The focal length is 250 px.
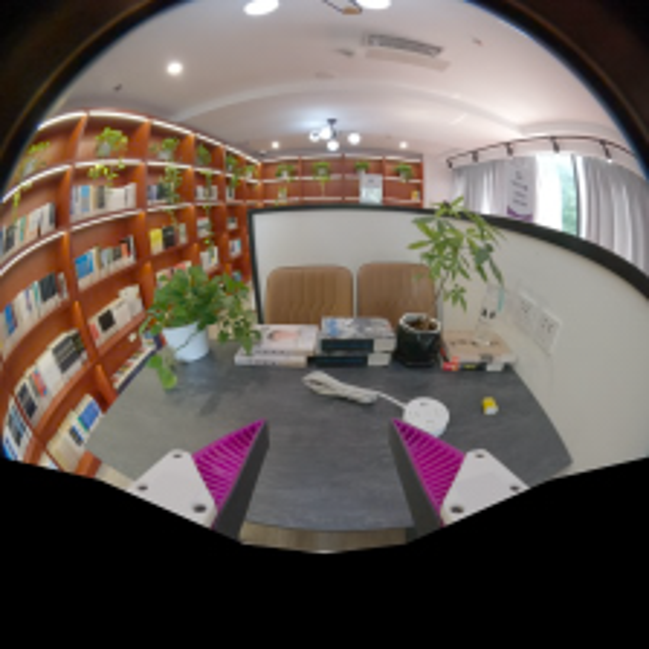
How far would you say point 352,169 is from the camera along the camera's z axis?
4.155 meters

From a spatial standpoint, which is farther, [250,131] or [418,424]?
[250,131]

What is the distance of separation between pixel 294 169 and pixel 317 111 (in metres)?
2.358

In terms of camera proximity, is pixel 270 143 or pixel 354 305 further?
pixel 270 143

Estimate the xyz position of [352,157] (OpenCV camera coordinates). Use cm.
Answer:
(51.0, -313.8, 403.8)

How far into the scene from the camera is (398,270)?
1201 mm

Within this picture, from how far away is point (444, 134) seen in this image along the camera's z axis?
2375 millimetres

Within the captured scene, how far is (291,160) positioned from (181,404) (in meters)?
4.938

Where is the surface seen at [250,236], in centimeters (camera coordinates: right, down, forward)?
(-52.1, -61.3, 165.0)

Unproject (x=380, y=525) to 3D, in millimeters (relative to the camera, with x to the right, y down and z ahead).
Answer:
(88, 318, 293)

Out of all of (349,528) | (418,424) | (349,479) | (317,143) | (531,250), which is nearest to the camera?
(349,528)

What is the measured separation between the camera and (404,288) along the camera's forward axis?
1.220 metres

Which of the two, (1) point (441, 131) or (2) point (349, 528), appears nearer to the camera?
(2) point (349, 528)

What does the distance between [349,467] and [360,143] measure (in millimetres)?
4601

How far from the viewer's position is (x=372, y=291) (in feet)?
3.991

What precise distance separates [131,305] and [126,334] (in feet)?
0.818

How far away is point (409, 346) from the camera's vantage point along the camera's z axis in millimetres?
651

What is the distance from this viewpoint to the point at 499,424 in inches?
17.62

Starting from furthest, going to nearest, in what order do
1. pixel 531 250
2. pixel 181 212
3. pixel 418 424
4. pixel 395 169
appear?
pixel 395 169 > pixel 181 212 > pixel 531 250 > pixel 418 424

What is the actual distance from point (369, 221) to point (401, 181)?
3.526 m

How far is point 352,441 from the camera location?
466 mm

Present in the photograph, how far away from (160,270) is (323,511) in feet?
8.403

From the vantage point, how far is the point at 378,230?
158.0 cm
